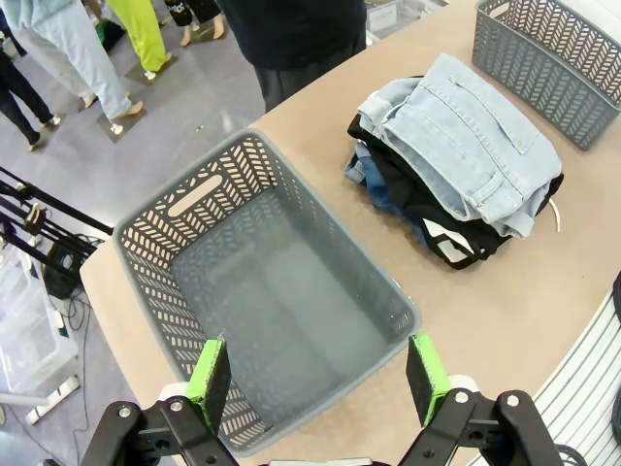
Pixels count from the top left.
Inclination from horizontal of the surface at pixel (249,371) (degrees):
1 deg
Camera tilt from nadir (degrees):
24 deg
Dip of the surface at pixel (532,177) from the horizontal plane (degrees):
10 deg
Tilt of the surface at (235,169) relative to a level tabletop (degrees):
86 deg
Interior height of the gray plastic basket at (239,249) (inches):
4.6 inches
